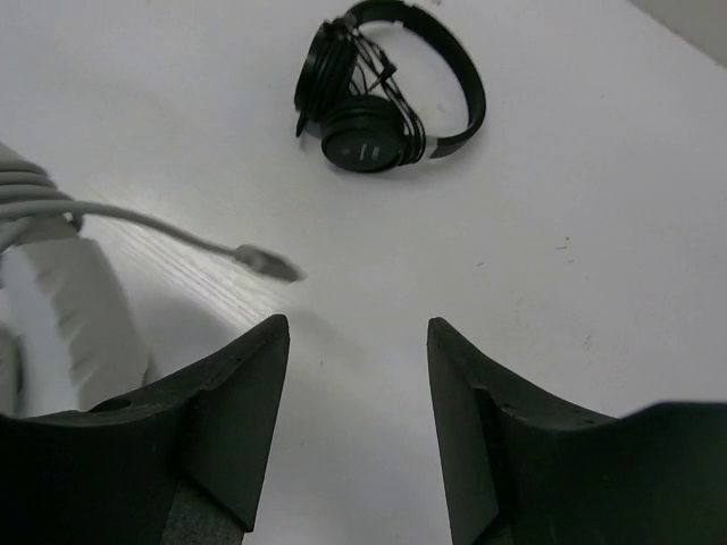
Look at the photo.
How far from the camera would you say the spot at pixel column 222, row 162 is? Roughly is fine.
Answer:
37 centimetres
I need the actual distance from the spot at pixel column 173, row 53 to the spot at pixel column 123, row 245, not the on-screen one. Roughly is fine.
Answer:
18 centimetres
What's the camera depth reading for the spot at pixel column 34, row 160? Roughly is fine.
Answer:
35 centimetres
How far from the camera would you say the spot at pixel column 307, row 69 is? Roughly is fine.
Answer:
34 centimetres
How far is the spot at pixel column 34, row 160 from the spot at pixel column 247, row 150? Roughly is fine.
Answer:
17 centimetres
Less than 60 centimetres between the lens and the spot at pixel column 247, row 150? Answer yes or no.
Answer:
yes
